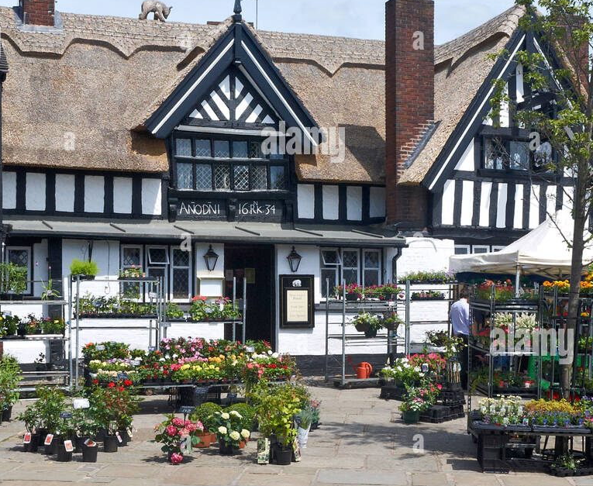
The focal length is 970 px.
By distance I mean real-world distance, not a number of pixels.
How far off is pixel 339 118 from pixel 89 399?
13948 mm

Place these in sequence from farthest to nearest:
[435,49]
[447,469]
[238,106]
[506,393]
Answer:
[435,49] → [238,106] → [506,393] → [447,469]

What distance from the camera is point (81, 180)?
22.2 metres

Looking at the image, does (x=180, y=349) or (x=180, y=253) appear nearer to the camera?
(x=180, y=349)

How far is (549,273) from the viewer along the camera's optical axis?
59.6 feet

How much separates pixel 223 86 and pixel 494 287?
10905mm

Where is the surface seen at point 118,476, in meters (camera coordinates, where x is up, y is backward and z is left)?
(-2.62, -11.18, 2.00)

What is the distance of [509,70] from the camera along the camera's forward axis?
23.5m

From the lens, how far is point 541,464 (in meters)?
11.7

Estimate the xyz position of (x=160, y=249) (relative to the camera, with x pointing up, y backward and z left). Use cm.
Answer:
(-15, -2228, 310)

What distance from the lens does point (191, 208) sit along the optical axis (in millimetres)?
23139

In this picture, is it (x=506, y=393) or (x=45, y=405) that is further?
(x=506, y=393)

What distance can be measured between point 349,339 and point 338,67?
9.18 m

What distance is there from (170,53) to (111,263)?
6831 millimetres

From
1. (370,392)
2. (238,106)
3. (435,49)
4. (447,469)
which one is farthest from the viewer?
(435,49)

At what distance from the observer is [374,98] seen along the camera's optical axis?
2675 cm

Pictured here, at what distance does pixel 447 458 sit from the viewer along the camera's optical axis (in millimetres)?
12460

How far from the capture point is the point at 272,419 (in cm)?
1197

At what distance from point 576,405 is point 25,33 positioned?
1796 cm

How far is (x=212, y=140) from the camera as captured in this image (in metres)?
23.3

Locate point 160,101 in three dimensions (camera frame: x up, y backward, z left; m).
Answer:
(3.30, -22.65, 3.18)

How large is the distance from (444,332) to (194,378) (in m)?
7.78

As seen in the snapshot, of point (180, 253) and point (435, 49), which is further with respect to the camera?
point (435, 49)
